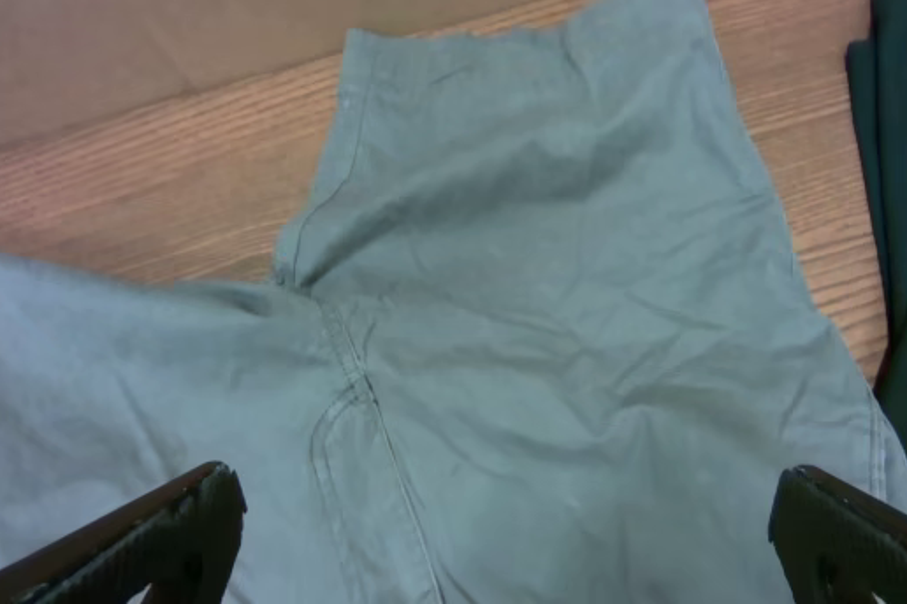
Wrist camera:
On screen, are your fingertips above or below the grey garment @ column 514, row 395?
Below.

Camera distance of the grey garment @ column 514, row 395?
13.2 inches.

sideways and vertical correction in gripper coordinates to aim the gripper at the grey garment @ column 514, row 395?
Right 0.1 inches; down 5.0 inches.

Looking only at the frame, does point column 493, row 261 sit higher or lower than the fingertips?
Higher.

